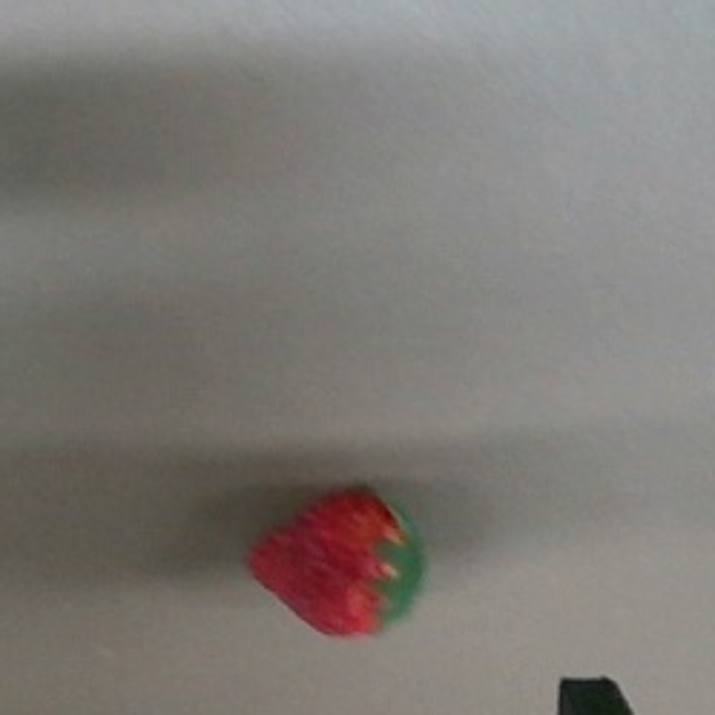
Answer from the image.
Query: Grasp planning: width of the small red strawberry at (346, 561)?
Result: 3.2 cm
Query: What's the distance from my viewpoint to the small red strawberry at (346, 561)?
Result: 25.1 cm
